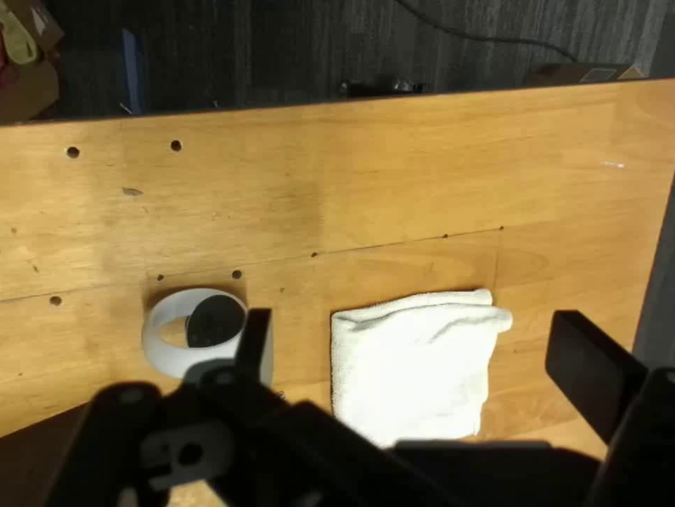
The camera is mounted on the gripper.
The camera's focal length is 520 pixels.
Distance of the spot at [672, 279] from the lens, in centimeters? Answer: 209.0 cm
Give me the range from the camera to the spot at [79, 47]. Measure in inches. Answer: 45.5 in
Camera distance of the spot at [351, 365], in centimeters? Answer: 54.6 cm
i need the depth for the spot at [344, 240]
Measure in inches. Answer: 20.2 in
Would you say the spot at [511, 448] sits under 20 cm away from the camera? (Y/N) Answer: Y
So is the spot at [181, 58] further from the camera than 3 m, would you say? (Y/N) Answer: N
